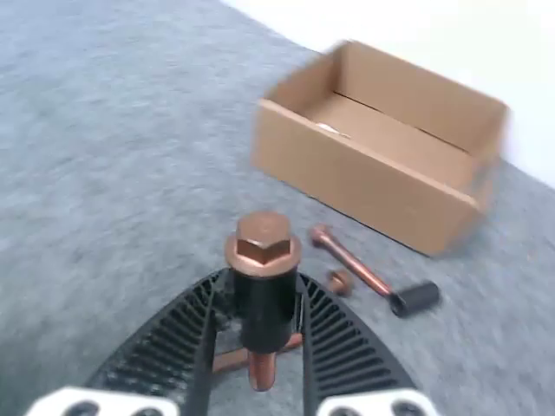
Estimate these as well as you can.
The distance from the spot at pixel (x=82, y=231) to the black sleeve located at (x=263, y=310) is 21.9 cm.
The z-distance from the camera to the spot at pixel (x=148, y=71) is 43.0 cm.
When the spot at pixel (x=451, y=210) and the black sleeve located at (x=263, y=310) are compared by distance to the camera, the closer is the black sleeve located at (x=263, y=310).
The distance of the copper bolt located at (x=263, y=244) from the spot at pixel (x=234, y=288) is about 2.0 cm.
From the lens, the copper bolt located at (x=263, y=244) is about 9.8 cm away.
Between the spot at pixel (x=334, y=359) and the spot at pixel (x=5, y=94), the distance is 40.9 cm.
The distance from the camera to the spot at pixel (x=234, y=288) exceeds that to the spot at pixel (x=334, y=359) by 2.1 cm.
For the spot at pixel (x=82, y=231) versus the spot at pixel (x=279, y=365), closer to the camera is the spot at pixel (x=279, y=365).
